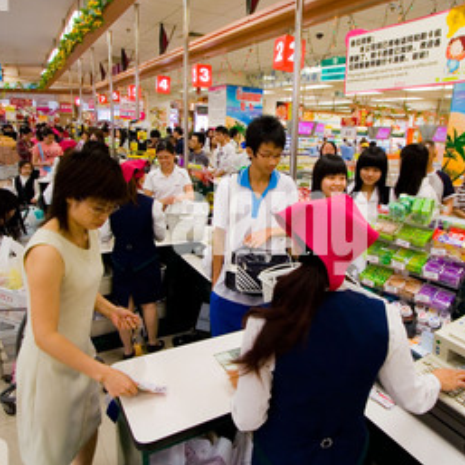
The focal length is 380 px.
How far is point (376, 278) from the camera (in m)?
2.377
